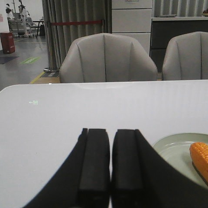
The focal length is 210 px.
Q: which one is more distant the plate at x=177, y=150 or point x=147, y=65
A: point x=147, y=65
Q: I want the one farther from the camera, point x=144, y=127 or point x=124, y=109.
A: point x=124, y=109
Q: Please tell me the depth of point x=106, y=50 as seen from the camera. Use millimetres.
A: 1153
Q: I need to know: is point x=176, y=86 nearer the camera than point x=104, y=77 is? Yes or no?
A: yes
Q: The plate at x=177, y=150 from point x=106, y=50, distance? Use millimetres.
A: 841
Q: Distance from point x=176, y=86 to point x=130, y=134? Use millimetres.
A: 758
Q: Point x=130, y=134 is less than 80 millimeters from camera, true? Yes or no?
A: no
